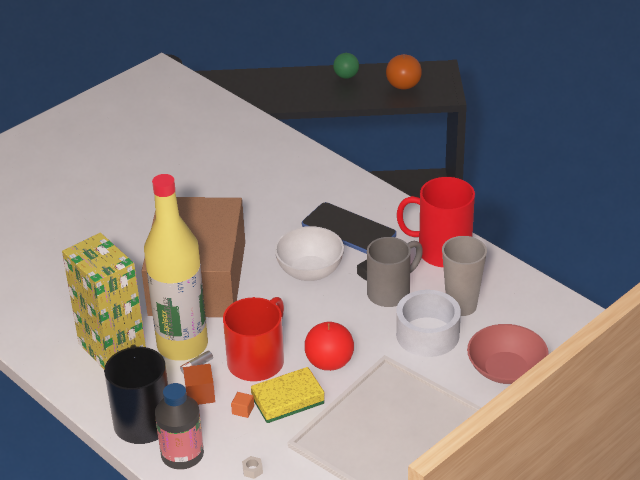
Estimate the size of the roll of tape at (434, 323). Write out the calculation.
True size ≈ 9.1 cm
Edge pixels: (396, 323), (459, 323)
Size in the image = 459 − 396 = 63 px
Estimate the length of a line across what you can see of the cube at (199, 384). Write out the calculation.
True size ≈ 5.5 cm
Edge pixels: (196, 365), (202, 403)
Size in the image = √((202 − 196)² + (403 − 365)²) = 38 px
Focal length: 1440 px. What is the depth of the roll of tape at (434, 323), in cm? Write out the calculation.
Depth = focal length × true size / size in the image = 1440 × 9.1 / 63 = 208.0 cm
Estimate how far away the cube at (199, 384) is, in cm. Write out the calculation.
Depth = focal length × true size / size in the image = 1440 × 5.5 / 38 = 208.4 cm
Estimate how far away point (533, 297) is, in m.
2.186
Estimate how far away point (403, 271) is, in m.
2.142
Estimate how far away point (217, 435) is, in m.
1.983
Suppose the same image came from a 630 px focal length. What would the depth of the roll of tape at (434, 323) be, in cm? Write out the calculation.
Depth = focal length × true size / size in the image = 630 × 9.1 / 63 = 91.0 cm
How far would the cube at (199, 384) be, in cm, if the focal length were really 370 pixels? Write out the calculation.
Depth = focal length × true size / size in the image = 370 × 5.5 / 38 = 53.6 cm
